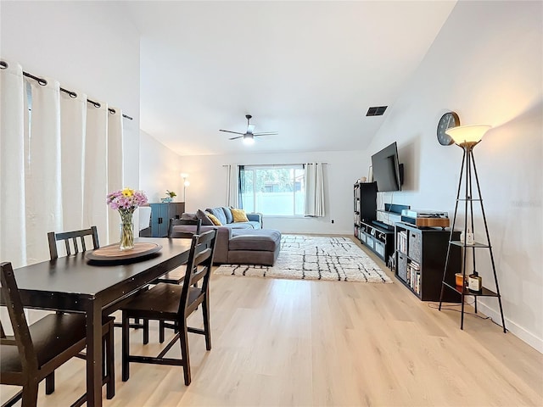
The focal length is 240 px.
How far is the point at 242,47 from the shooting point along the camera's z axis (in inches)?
124

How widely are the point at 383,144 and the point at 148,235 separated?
592 cm

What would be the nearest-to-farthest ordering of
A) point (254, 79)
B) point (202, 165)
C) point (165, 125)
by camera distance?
point (254, 79)
point (165, 125)
point (202, 165)

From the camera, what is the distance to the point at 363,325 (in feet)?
6.79

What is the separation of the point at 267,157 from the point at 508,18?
18.9ft

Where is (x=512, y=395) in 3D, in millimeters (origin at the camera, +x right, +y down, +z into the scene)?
(1313, 1045, 1332)

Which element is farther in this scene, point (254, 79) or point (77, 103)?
point (254, 79)

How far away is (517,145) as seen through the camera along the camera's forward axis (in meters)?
1.95

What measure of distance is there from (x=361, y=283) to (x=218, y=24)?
3.50 metres

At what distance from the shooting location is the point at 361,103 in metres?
4.56

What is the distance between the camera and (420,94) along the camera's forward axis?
11.7 ft

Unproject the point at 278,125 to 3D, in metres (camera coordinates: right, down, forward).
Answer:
(0.16, -1.75, 5.45)

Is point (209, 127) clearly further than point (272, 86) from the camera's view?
Yes

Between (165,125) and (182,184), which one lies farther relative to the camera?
(182,184)

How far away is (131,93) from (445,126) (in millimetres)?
3757

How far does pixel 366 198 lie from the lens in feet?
18.8

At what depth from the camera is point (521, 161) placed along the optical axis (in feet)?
6.24

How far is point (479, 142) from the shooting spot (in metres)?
2.22

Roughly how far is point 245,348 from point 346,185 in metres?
6.00

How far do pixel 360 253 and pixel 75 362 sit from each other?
4.23 meters

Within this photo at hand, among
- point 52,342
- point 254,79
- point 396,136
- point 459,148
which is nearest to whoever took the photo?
point 52,342

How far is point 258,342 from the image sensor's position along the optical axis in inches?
71.9

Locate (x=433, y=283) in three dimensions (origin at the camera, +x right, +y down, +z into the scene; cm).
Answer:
(168, 84, 255)
